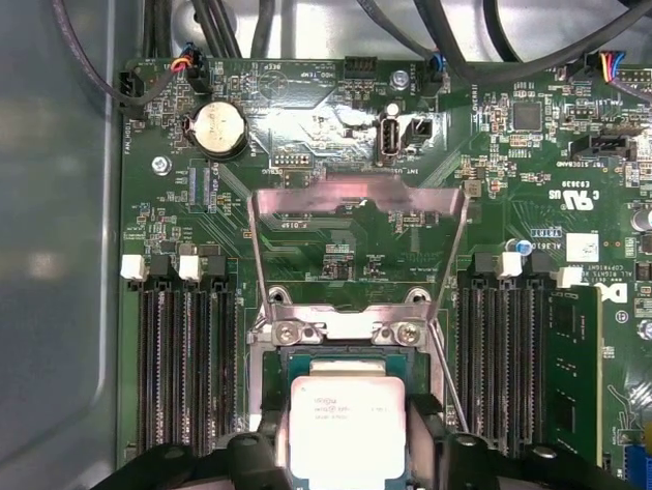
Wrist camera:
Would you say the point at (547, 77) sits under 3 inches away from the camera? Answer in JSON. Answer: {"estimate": false}
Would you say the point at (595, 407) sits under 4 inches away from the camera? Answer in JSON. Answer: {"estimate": false}
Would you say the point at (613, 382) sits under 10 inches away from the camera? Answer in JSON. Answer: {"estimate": true}
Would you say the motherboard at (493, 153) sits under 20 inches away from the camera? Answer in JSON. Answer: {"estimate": true}
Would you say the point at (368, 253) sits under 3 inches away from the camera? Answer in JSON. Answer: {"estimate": false}
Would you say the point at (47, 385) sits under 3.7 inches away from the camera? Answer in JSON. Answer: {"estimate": false}
